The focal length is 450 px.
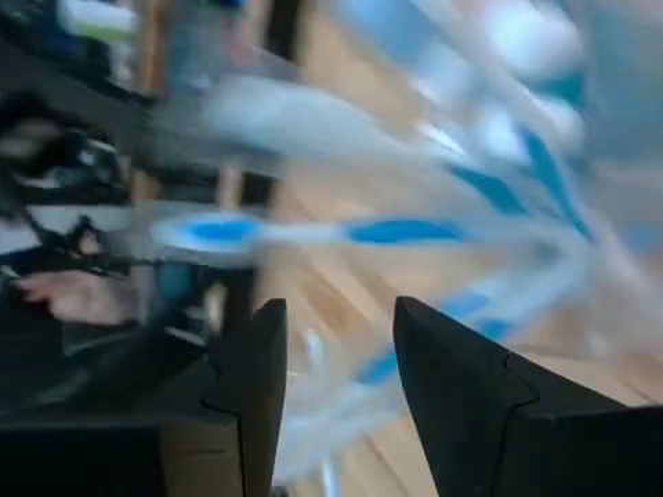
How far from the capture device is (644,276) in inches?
7.82

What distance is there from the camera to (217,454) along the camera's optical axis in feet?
0.159

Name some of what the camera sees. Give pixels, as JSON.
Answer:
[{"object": "toothbrush heads", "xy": [322, 228]}]

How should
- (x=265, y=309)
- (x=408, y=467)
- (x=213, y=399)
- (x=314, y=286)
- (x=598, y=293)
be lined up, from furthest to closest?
(x=314, y=286), (x=408, y=467), (x=598, y=293), (x=265, y=309), (x=213, y=399)

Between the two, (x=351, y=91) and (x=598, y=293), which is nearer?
(x=598, y=293)

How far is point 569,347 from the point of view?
0.747 ft

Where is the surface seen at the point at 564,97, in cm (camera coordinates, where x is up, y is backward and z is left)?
(4.7, -14.3, -7.2)

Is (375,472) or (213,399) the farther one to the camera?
(375,472)

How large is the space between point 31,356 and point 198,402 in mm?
3510

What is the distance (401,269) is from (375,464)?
0.165 m

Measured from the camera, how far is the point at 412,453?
33.2 cm

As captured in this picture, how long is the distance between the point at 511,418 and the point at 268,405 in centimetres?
3.9

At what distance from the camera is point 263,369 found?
0.072 metres

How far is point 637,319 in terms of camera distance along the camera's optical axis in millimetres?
201

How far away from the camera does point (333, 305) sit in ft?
1.380

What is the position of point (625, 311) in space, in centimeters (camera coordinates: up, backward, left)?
(-2.8, -20.5, -13.0)

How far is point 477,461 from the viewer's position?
7.3 centimetres
